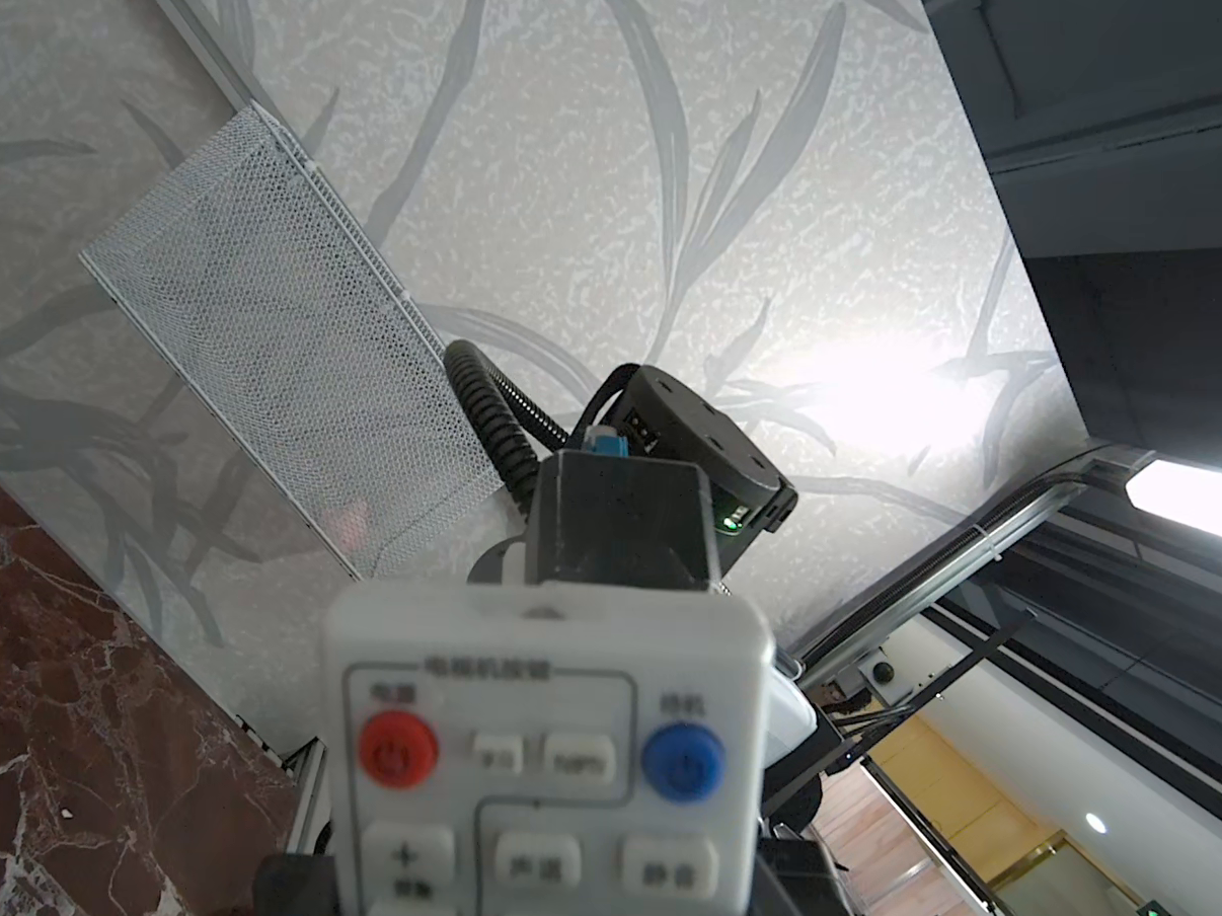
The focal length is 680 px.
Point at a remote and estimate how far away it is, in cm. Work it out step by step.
Pixel: (542, 735)
Edges: (332, 845), (754, 845)
Size in pixels = 754 - 332 = 422 px
Physical size ~ 4.2 cm
Distance from the camera = focal length * physical size / size in pixels = 680 * 4.2 / 422 = 6.8 cm
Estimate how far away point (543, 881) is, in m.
0.07
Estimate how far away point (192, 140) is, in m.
0.61
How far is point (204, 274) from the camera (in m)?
0.61
